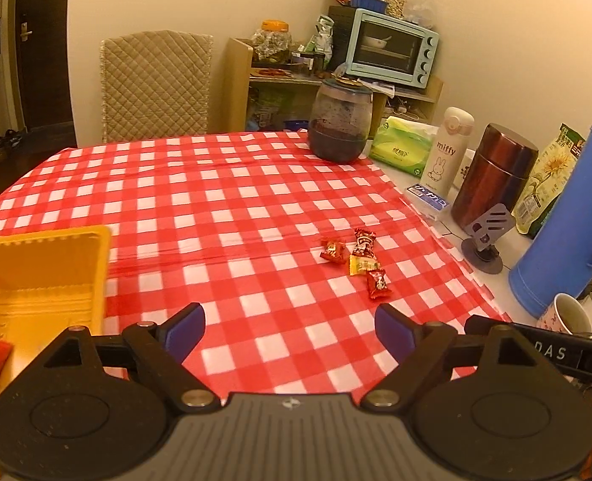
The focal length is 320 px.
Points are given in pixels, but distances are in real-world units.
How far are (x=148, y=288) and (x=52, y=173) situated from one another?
1.245 feet

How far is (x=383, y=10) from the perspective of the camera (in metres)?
0.99

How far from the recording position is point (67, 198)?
414mm

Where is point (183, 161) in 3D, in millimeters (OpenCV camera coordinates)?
(-212, -149, 556)

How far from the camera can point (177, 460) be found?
0.04 meters

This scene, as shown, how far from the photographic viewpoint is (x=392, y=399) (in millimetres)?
60

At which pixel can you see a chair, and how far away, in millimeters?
(155,86), 993 millimeters

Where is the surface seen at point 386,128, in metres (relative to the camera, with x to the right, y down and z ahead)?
(0.204, -0.250, 0.660)

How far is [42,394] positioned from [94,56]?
147.9cm

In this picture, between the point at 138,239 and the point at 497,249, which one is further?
the point at 497,249

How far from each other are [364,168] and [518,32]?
913mm

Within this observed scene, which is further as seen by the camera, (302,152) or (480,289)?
(302,152)

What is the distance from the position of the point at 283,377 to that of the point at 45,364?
0.24m

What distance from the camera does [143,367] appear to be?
73 mm

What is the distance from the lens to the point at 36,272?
0.27 metres

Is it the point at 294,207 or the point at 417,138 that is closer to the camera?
the point at 294,207

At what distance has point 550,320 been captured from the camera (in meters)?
0.31

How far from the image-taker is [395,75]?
121.2 centimetres

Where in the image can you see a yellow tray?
(45, 268)
